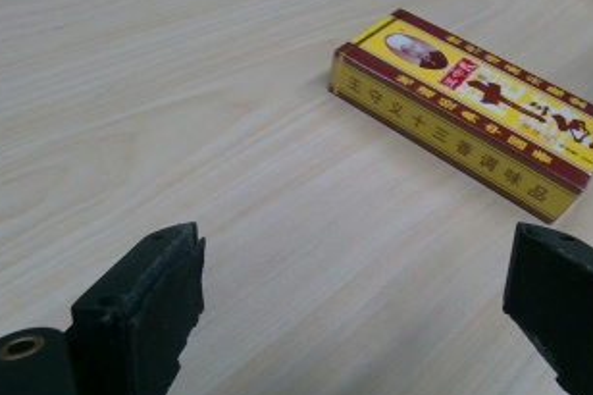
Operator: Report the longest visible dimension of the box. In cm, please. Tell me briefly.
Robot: Around 11.8 cm long.
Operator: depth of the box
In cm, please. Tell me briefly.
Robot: I'd estimate 17.5 cm.
